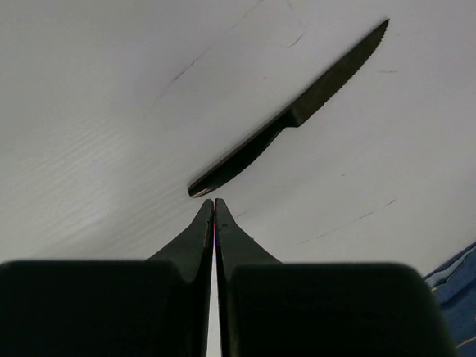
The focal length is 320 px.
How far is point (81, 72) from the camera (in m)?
0.232
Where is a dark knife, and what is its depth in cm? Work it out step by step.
Pixel: (306, 105)
Edge pixels: (196, 196), (381, 39)
Apparent size = √((381 − 196)² + (196 − 39)²) = 243 px
Physical size ≈ 20.1 cm
Distance from the camera = focal length × physical size / apparent size = 320 × 20.1 / 243 = 26.5 cm
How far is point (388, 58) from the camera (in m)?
0.271
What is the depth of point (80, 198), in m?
0.243
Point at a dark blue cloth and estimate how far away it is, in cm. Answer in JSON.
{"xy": [453, 282], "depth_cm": 30.8}
